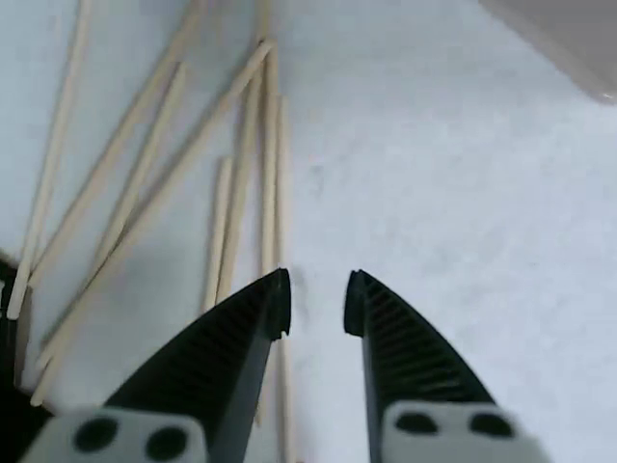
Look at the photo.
Am I right that the point at x=214, y=314 is closer to the camera than the point at x=460, y=160, or not?
Answer: yes
Am I right that the point at x=228, y=66 is closer to the camera than the point at x=413, y=367, or not?
Answer: no
distance camera the point at x=95, y=67
Measure in centimeters.
Answer: ~20.6 cm
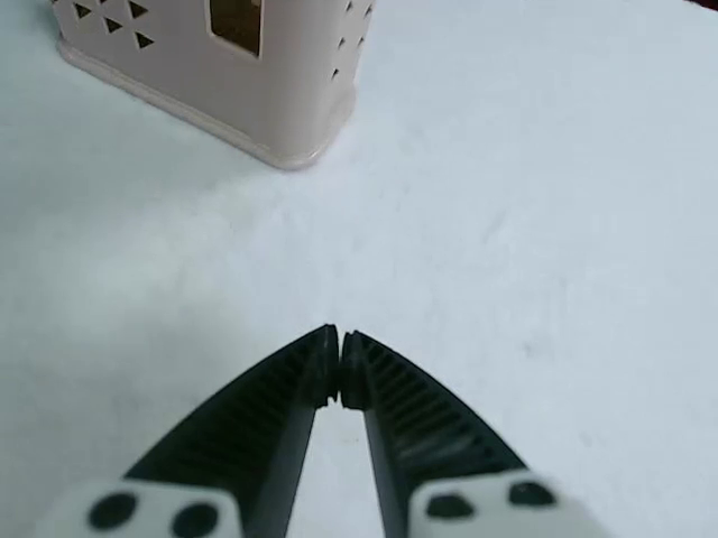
Am I right that the point at x=398, y=67 is closer to the camera than the point at x=52, y=250, or not?
Answer: no
Am I right that the point at x=118, y=306 is closer to the camera than the point at x=37, y=510, or not?
Answer: no
distance camera the point at x=10, y=82
Measure in centimeters.
Answer: ~22.7 cm
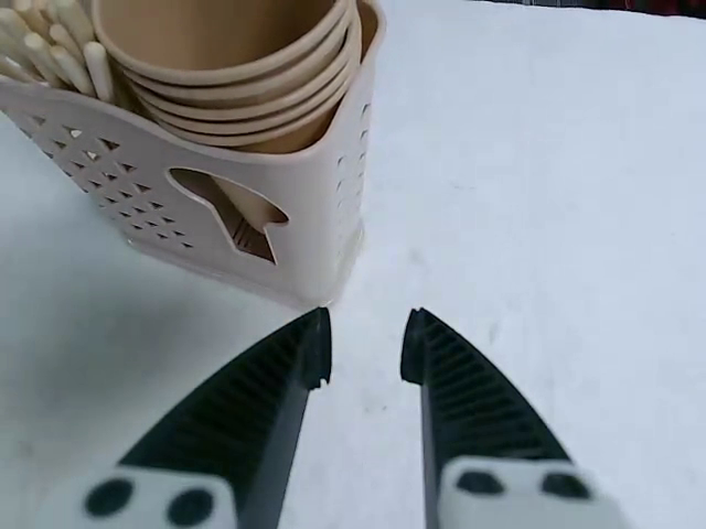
Am I right that the point at x=682, y=304 is closer to the camera than the point at x=212, y=220, or not?
Answer: no
Am I right that the point at x=441, y=99 is closer to the camera than the point at x=259, y=309, or not?
Answer: no
distance camera the point at x=383, y=304
Measure in centimeters.
Answer: ~29.8 cm
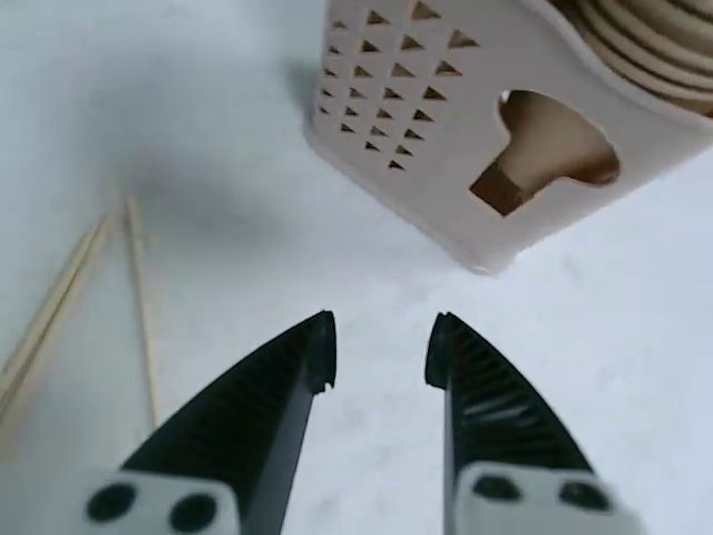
Am I right that the point at x=393, y=157 is closer to the camera than the point at x=351, y=23, or not?
Answer: no
distance camera the point at x=218, y=28
Measure in centimeters.
Answer: ~30.5 cm
